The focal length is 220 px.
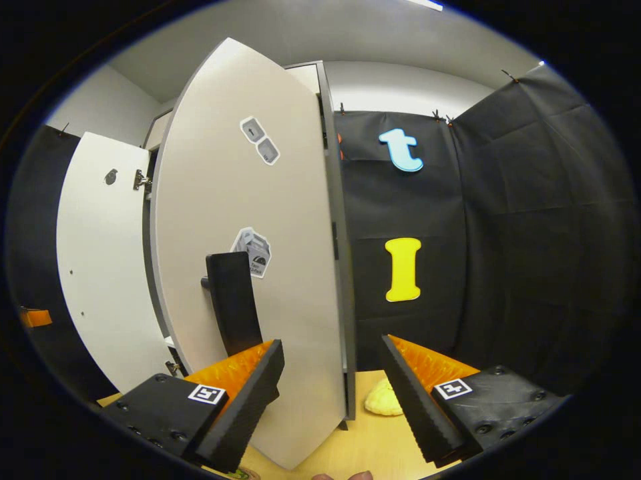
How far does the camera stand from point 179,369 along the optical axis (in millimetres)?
409

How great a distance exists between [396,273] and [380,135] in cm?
77.9

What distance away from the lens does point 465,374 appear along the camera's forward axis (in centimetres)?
6.7

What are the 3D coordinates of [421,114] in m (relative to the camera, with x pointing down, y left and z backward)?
(-0.899, -0.624, -1.010)

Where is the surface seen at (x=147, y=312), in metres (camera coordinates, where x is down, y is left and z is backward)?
(0.206, 0.446, -0.386)

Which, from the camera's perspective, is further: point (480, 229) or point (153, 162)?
point (480, 229)

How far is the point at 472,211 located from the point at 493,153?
34.6 centimetres

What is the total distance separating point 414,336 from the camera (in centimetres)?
89.5

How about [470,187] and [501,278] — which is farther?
[470,187]

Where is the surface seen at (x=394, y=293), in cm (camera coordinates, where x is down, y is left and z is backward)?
(26.8, -32.9, -88.8)

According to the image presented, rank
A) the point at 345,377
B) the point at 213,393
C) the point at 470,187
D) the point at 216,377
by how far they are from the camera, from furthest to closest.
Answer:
the point at 470,187 → the point at 345,377 → the point at 216,377 → the point at 213,393

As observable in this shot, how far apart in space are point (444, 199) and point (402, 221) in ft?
0.89

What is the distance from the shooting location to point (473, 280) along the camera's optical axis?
82.3 cm

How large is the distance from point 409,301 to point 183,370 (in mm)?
956

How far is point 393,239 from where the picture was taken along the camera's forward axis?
89.8cm

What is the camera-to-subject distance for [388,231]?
90.1 centimetres

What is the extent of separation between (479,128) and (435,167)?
363 mm

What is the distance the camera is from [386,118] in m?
0.96

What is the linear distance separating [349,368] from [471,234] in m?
0.91

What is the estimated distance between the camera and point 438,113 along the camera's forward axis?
1007 mm

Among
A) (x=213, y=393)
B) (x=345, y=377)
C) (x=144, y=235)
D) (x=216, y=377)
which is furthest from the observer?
(x=144, y=235)

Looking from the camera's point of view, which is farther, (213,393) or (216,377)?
(216,377)

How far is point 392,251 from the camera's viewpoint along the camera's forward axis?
0.90 m
